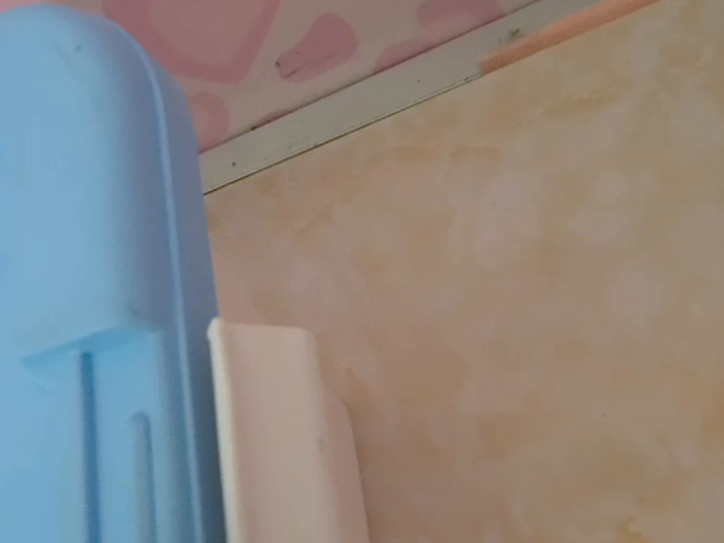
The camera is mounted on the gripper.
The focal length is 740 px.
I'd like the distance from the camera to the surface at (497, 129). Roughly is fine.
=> Roughly 0.30 metres from the viewpoint.
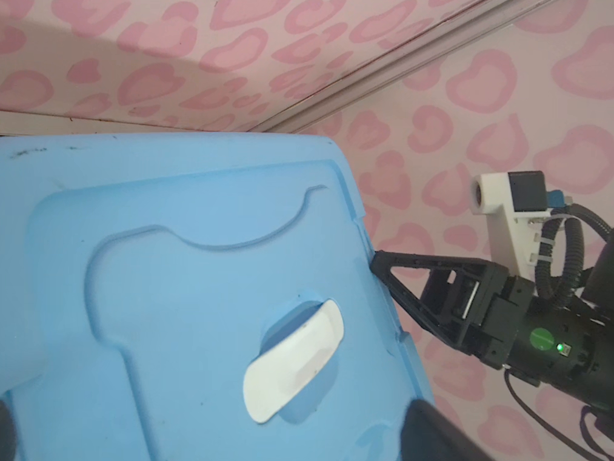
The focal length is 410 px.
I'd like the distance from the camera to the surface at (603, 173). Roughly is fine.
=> Roughly 0.54 metres from the viewpoint.
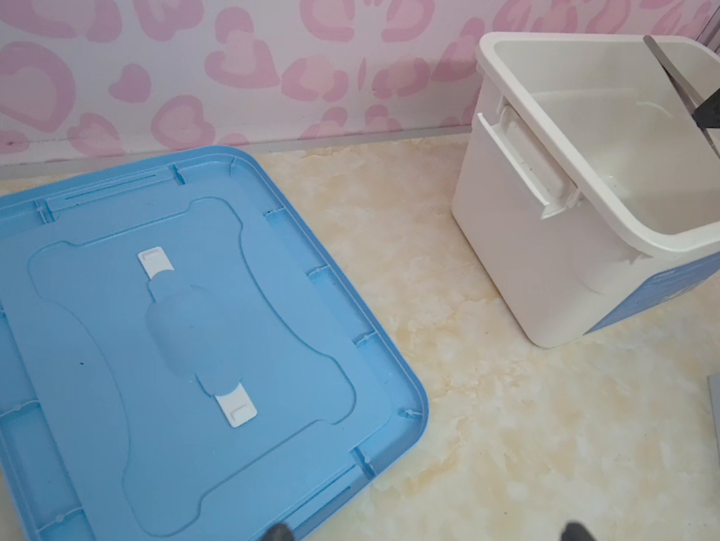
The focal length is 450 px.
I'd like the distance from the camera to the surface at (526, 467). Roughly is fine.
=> Roughly 0.34 metres from the viewpoint.
